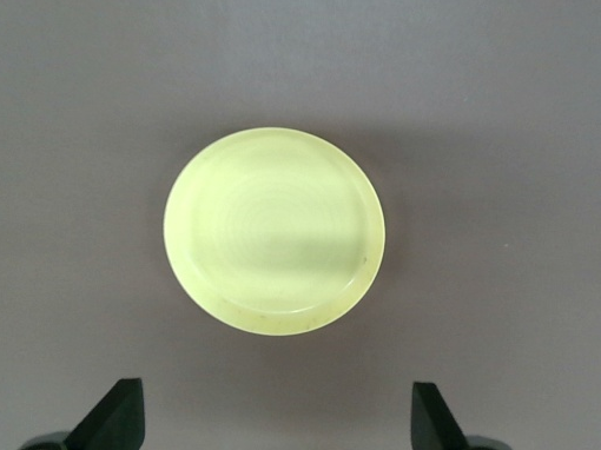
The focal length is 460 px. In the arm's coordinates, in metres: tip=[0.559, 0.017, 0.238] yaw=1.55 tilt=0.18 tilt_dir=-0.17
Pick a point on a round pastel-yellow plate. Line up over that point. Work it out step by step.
Round pastel-yellow plate: pixel (276, 223)
Going straight down, the gripper lands at: (303, 213)
Offset right in the image ≈ -0.024 m
Offset up in the image ≈ -0.009 m
Image right, in the arm's axes = (cos(yaw), sin(yaw)) = (cos(1.55), sin(1.55)) = (0.021, 1.000)
Image up, in the arm's axes = (-sin(yaw), cos(yaw)) = (-1.000, 0.021)
Move = offset right × image right + offset up × image up = -0.024 × (0.021, 1.000) + (-0.009) × (-1.000, 0.021) = (0.008, -0.024) m
Target = tip + move = (0.559, 0.017) + (0.008, -0.024) = (0.567, -0.007) m
Distance to move = √(0.008² + (-0.024)²) = 0.025 m
Already lined up (within 0.02 m)? 0.025 ≥ 0.02, so no
